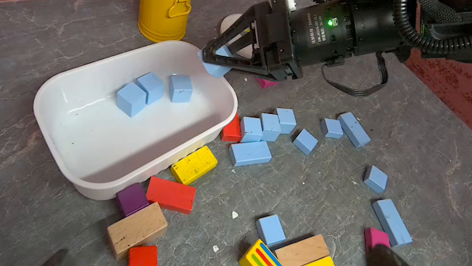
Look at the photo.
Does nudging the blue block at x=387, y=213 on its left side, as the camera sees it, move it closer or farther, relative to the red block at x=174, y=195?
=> Farther.
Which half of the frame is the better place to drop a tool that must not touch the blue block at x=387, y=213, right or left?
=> Left.
